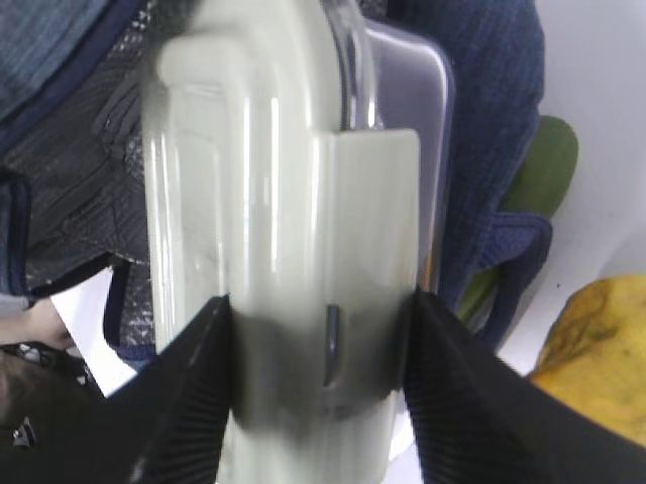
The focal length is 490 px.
Relative to the camera, the spot at <255, 317> sits at a depth of 9.7 centimetres.
The spot at <525, 324> is at a depth of 23.6 centimetres.
From the look of it, the lunch box at <293, 221> is 9.0 centimetres from the camera.
In this image, the depth of the pear at <597, 354> is roughly 16.5 centimetres.
Comparing the spot at <348, 226> with the cucumber at <541, 165>, the nearer to the camera is the spot at <348, 226>.
The spot at <28, 388> lies at roughly 100.5 centimetres from the camera.
